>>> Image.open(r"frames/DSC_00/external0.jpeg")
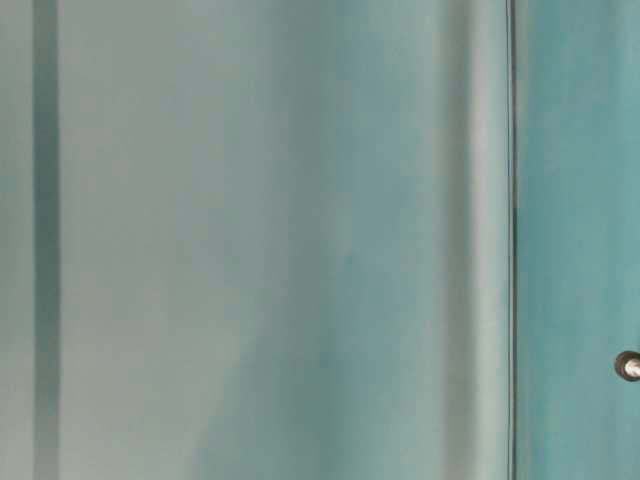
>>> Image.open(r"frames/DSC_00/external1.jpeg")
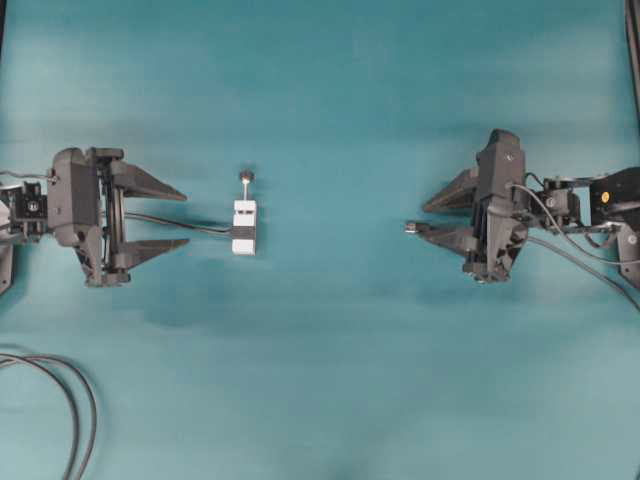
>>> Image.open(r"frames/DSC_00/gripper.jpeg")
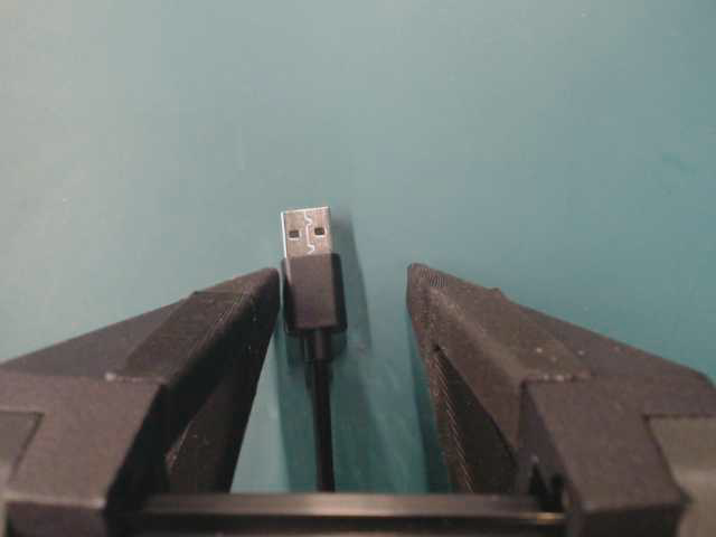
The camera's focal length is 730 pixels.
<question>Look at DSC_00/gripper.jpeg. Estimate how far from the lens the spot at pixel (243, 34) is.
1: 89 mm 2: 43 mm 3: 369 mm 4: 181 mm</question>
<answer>4</answer>
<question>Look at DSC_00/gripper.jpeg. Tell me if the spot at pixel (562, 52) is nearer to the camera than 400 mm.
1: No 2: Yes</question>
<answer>2</answer>
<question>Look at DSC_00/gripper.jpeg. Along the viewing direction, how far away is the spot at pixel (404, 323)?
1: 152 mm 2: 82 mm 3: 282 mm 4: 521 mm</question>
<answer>1</answer>
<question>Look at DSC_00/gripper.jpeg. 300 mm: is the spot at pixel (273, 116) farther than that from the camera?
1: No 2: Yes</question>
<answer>1</answer>
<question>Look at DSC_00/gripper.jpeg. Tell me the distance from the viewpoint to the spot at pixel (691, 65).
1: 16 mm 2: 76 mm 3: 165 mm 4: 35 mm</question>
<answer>3</answer>
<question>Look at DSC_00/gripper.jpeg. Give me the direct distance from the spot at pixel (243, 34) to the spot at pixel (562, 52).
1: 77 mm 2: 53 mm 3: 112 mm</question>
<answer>1</answer>
